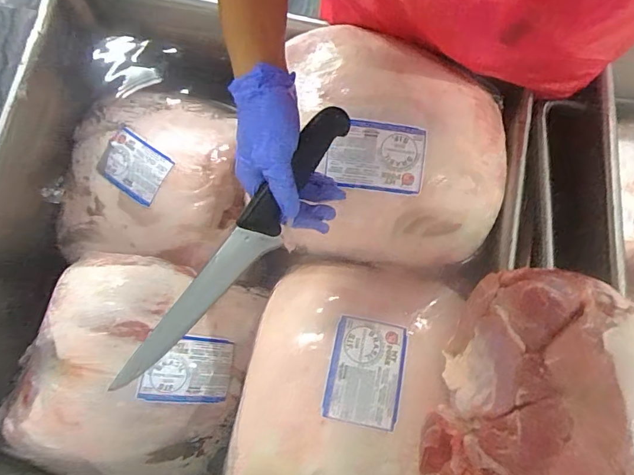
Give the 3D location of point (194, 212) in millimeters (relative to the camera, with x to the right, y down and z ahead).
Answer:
(-164, -34, 596)

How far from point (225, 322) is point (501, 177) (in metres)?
0.385

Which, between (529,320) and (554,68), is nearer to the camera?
(529,320)

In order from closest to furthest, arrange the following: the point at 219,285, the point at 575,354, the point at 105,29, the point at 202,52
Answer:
the point at 575,354 → the point at 219,285 → the point at 105,29 → the point at 202,52

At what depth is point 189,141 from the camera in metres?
0.605

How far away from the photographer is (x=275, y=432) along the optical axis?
442 millimetres

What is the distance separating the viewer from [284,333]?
489mm

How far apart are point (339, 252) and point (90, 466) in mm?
374

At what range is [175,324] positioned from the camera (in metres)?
0.383

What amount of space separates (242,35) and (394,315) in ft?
1.014

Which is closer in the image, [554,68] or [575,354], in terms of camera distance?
[575,354]

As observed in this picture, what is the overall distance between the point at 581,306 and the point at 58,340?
20.05 inches

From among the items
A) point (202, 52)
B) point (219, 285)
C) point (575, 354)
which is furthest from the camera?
point (202, 52)

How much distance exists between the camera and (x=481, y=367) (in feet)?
1.167

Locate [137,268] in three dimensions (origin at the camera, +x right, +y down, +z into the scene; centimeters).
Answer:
(-21.0, 3.7, 52.3)

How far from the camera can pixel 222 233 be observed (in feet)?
1.993

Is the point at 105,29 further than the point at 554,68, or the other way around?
the point at 105,29

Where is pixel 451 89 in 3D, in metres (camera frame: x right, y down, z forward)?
(0.156, -0.171, 0.507)

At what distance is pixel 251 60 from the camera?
13.99 inches

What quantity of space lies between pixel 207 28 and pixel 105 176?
268 millimetres

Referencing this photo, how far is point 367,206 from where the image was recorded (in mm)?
483

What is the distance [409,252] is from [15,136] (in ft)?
1.641

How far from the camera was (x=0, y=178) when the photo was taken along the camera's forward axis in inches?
21.47
